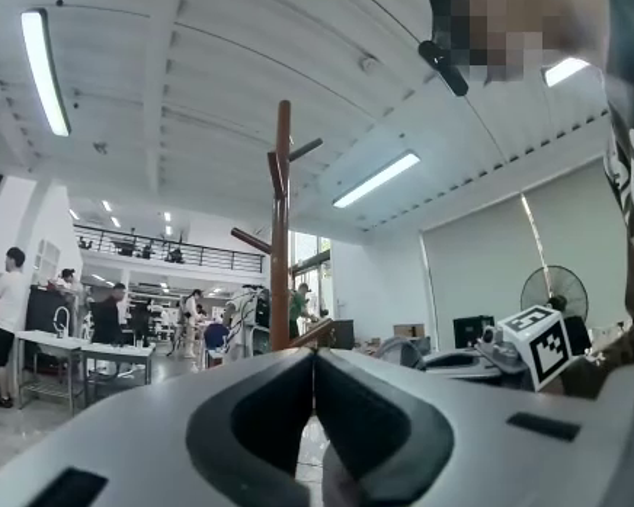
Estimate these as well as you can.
Distance between point (418, 279) and point (229, 118) please
A. 2.47 metres B. 3.55 metres
Answer: B
How far away does point (332, 150) sit from the point where this was shot?
A. 5.74 metres B. 3.59 metres C. 2.25 metres
Answer: C
From this vantage point, how far off is point (111, 241)?
A. 9.17 metres B. 4.40 metres C. 19.11 metres
Answer: B
